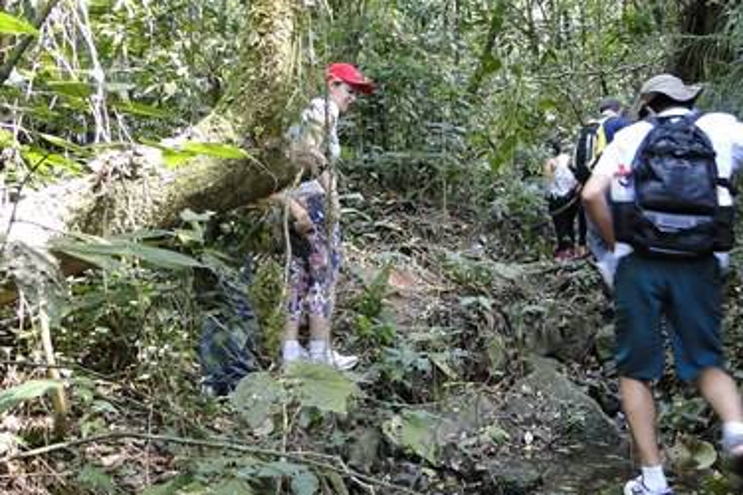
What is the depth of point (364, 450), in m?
5.695
